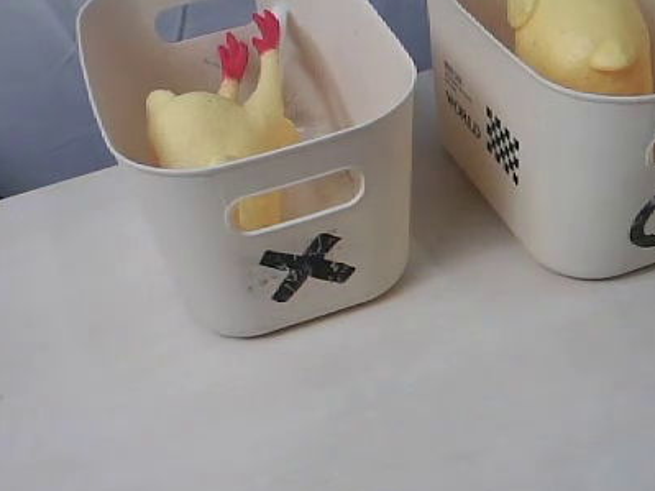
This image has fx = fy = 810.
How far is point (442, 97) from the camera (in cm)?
60.3
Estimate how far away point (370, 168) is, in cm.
44.5
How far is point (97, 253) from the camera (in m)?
0.60
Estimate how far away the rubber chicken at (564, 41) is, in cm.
50.5
